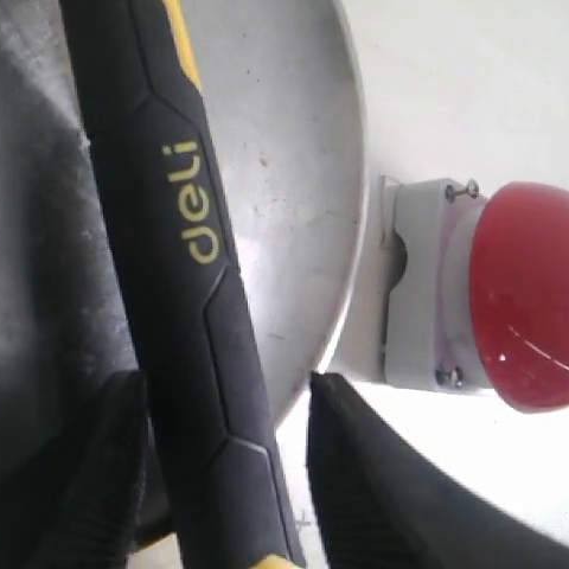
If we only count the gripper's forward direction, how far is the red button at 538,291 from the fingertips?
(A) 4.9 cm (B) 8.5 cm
B
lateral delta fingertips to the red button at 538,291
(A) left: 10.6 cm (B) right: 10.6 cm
B
